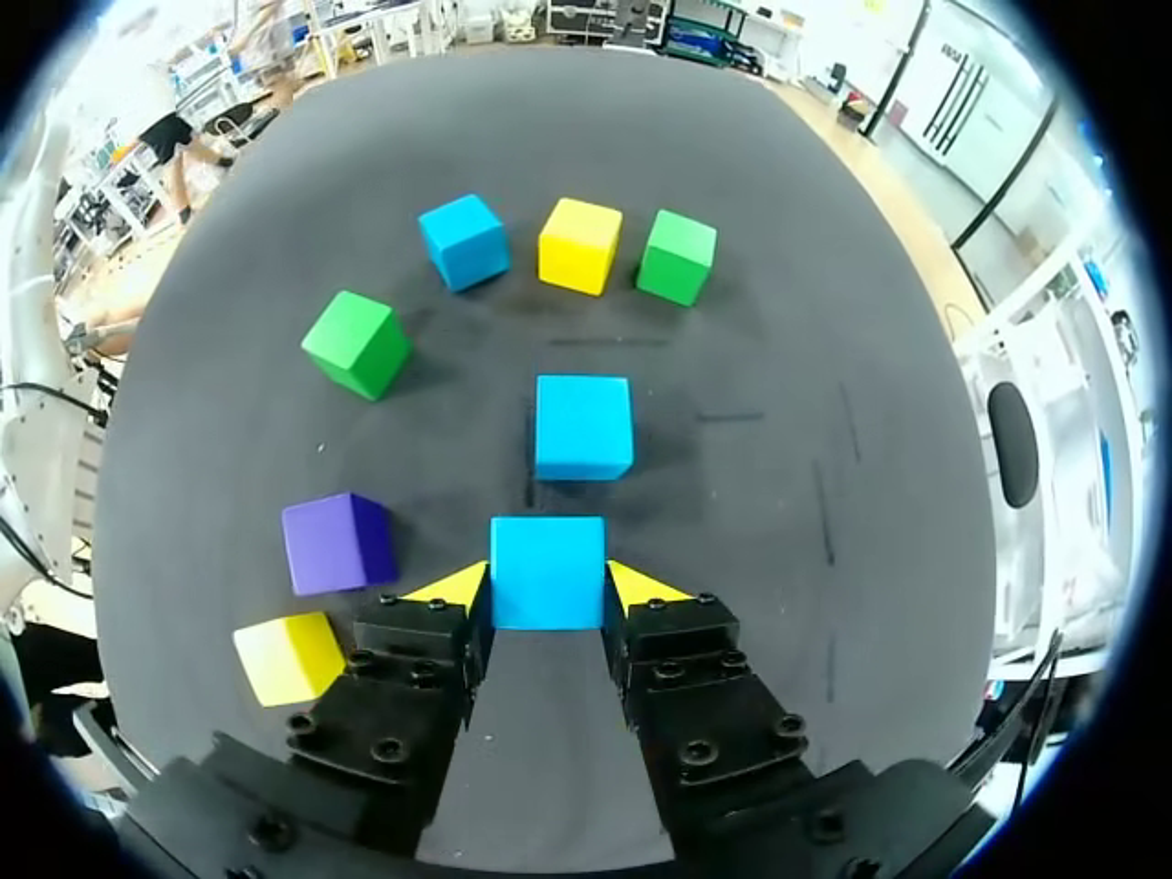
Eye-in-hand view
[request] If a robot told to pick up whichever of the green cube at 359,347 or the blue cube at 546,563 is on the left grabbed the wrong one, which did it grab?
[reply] the blue cube
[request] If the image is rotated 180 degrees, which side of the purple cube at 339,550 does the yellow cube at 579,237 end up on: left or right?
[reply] left
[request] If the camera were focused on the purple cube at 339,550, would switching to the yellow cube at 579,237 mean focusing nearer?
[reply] no
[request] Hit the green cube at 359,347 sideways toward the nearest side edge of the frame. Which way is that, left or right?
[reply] left
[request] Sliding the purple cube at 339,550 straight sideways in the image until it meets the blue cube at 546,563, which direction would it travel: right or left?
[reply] right
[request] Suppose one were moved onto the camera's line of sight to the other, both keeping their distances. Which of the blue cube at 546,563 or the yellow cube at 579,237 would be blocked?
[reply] the yellow cube
